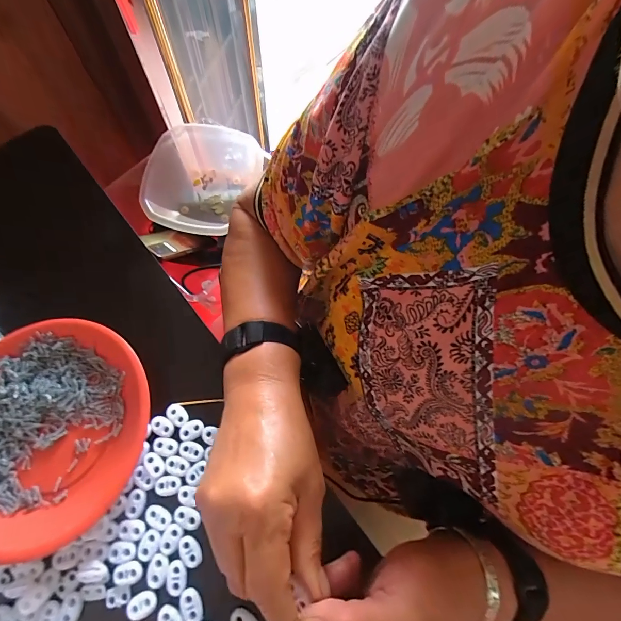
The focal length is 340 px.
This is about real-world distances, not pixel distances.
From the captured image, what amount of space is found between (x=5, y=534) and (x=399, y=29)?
0.439 meters

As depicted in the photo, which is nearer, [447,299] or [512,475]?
[447,299]

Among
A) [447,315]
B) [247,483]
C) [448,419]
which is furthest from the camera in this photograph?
[448,419]

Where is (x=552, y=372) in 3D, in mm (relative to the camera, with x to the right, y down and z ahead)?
(123, 31, 192)

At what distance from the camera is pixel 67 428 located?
30.6 cm

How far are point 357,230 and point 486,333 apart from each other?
94 millimetres

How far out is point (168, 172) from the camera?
25.40 inches

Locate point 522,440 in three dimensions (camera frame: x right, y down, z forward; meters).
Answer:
(0.120, 0.074, 0.214)

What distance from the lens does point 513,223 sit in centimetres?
17.0

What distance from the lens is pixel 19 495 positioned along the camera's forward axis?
0.925 ft

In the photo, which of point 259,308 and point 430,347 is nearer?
point 430,347

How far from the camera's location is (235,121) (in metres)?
0.974

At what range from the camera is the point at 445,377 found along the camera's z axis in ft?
0.733

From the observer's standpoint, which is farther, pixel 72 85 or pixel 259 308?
pixel 72 85

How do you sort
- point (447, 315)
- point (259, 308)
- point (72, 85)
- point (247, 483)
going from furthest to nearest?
1. point (72, 85)
2. point (259, 308)
3. point (447, 315)
4. point (247, 483)

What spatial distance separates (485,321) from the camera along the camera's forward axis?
19.7 cm

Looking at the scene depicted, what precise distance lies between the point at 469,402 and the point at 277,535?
0.134 metres

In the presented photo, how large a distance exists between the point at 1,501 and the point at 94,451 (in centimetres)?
8.2

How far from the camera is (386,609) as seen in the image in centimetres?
19.1

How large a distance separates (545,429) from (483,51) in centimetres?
19.3

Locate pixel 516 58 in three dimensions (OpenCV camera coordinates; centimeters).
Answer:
(8.5, -10.5, 14.8)

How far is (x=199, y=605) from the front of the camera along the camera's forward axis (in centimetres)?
26.8

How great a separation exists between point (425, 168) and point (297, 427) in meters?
0.170
